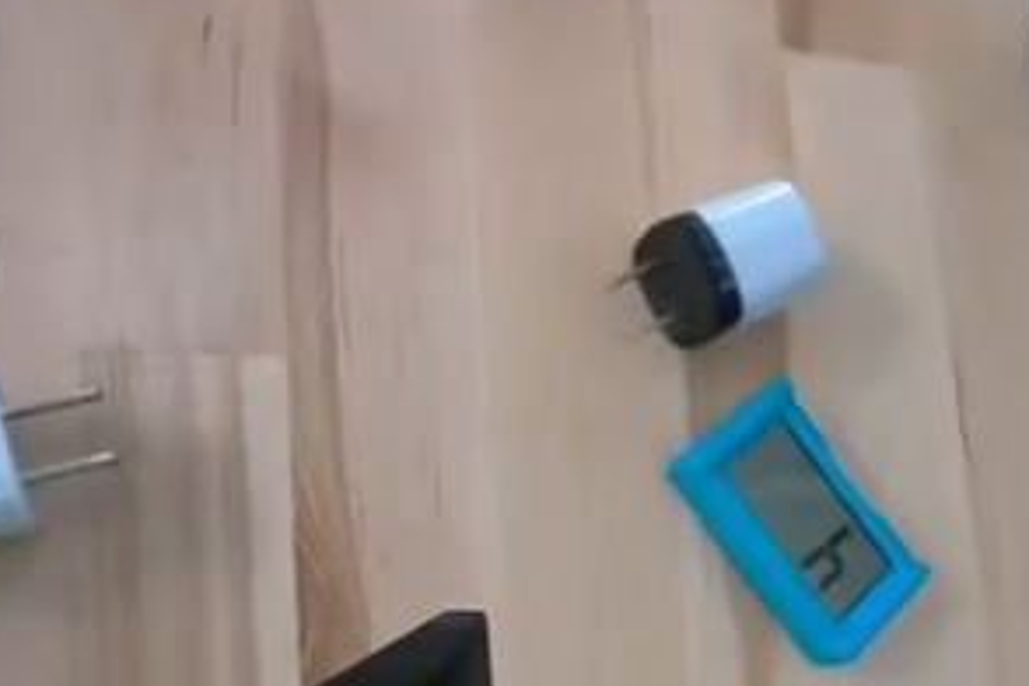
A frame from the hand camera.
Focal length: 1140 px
Would cropping away the left half of the photo leave the blue digital clock in it?
yes

If you covered the half of the photo that doesn't show the blue digital clock, which half would stay visible, left or right?
right

